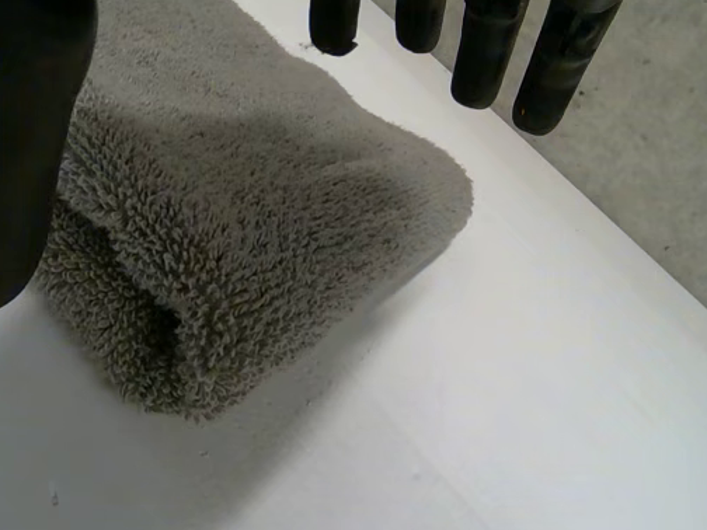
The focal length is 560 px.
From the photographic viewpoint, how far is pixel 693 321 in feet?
1.87

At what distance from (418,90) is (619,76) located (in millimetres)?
220

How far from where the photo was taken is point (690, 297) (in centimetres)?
61.3

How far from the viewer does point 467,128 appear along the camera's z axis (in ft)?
1.92

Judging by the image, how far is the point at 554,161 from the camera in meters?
0.66

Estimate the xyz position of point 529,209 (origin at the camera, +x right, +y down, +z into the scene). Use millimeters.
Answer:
(166, -53, 536)

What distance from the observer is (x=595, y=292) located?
0.49 metres

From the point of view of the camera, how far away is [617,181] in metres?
0.64

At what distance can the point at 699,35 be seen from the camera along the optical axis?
0.56 m

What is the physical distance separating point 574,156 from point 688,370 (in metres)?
0.27

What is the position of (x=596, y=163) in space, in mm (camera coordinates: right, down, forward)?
(273, -115, 639)

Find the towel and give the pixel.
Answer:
(247, 209)

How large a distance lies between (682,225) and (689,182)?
46 mm

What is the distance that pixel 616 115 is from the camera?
61.7 cm

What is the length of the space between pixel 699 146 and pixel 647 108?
6.4 cm
